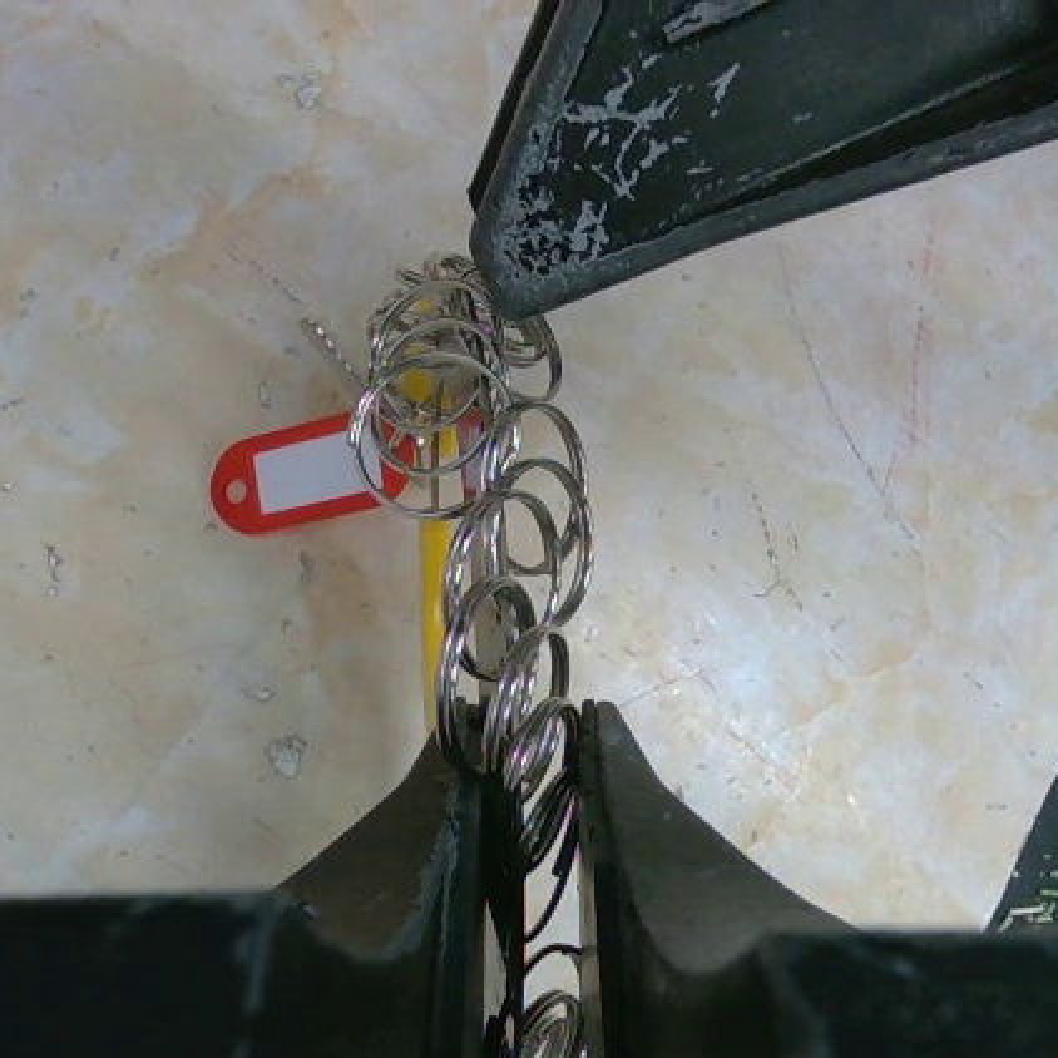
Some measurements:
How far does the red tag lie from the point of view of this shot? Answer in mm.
about 213 millimetres
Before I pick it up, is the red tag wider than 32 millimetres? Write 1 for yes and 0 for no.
0
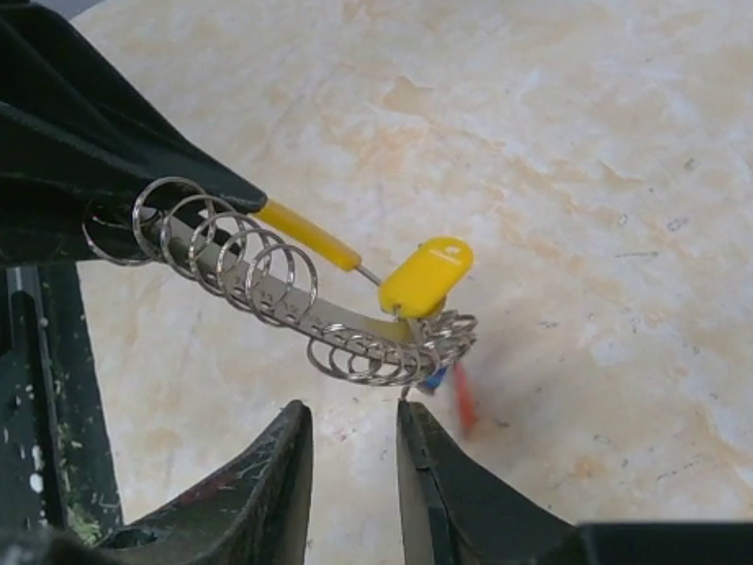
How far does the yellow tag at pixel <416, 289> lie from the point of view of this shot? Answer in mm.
about 239 millimetres
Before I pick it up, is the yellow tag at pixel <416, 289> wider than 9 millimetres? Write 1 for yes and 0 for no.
1
